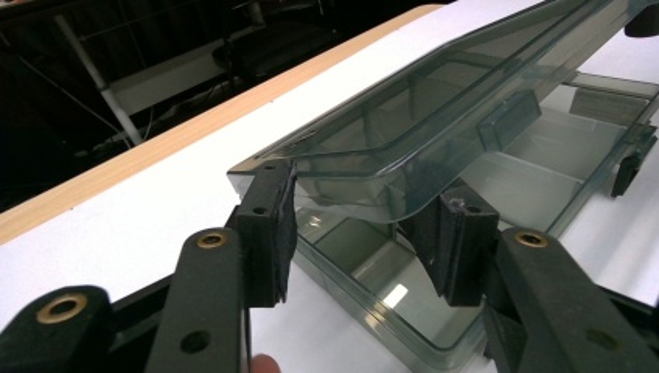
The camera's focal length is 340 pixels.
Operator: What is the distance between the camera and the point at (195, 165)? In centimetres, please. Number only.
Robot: 28.0
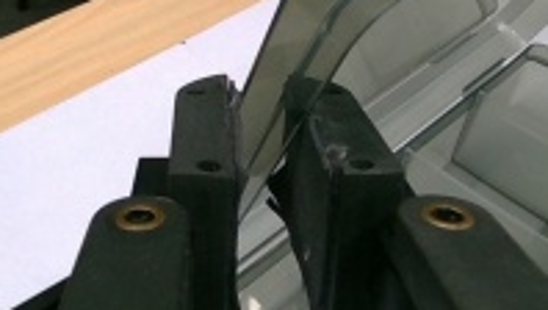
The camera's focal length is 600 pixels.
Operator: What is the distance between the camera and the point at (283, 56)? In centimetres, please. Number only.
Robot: 9.3
